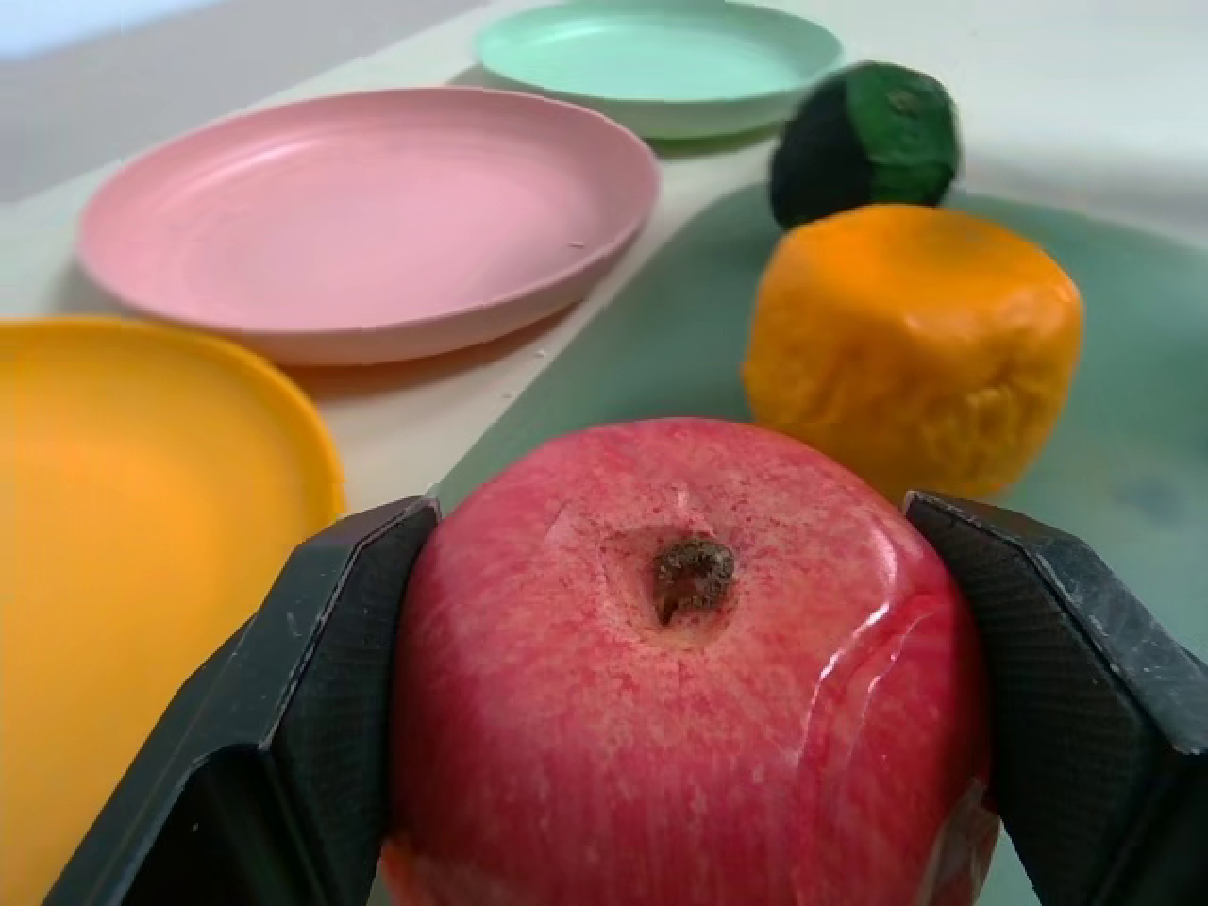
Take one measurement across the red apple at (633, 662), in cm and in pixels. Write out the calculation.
Real span ≈ 6.0 cm
Edge pixels: (397, 662), (980, 662)
Apparent span = 980 - 397 = 583 px
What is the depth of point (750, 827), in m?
0.060
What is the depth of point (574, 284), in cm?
23.3
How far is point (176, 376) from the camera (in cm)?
20.5
